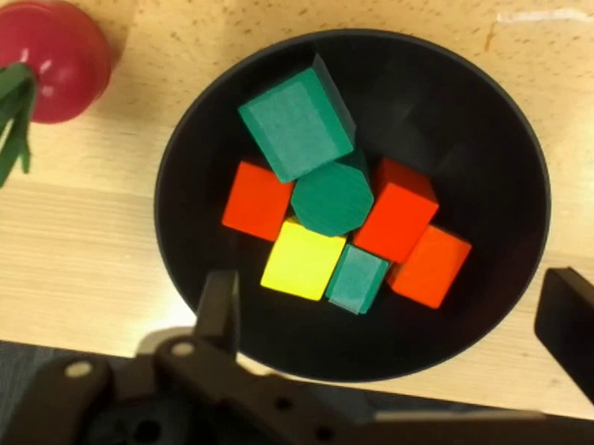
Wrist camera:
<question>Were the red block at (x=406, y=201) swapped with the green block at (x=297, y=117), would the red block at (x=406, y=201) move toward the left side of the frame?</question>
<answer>Yes.</answer>
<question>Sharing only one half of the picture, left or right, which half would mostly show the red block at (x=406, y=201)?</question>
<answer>Right.</answer>
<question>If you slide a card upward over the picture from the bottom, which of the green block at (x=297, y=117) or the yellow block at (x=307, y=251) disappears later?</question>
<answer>The green block.</answer>
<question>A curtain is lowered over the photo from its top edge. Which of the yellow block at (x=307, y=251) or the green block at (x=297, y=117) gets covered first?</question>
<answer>The green block.</answer>
